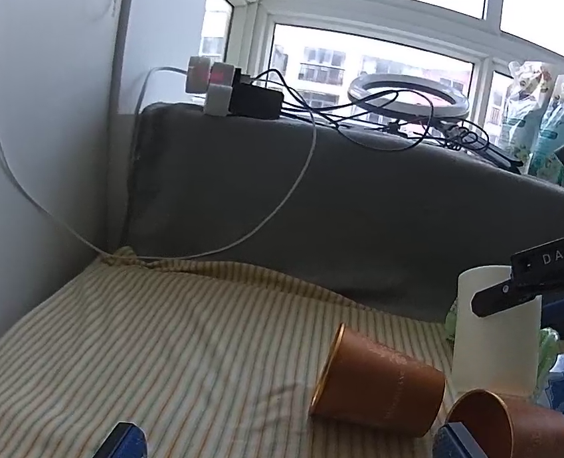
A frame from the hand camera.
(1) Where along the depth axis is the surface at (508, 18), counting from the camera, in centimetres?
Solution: Close to 107 cm.
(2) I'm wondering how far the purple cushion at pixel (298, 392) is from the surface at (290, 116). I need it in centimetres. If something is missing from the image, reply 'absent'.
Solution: absent
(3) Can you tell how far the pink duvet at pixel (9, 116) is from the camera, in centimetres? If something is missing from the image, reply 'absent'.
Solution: absent
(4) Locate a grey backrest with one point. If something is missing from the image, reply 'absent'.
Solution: (365, 220)
